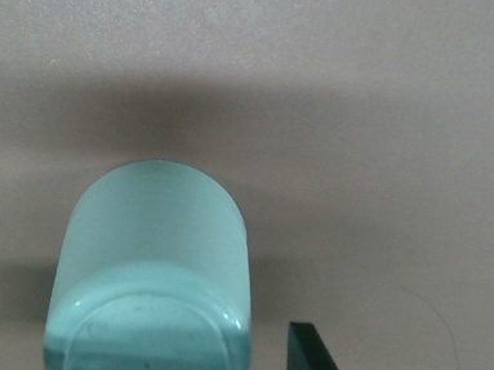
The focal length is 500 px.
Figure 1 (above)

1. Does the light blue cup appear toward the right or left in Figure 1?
left
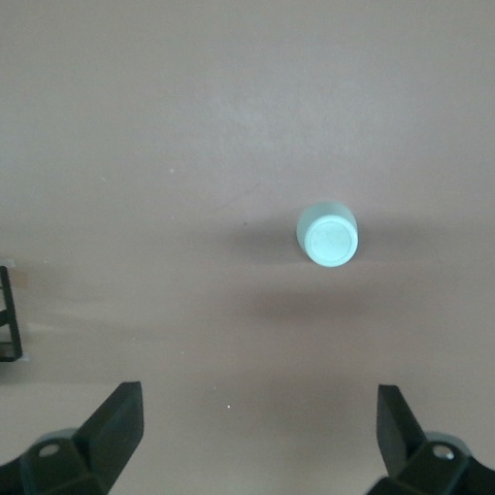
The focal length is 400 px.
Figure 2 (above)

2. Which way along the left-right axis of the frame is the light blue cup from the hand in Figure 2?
right
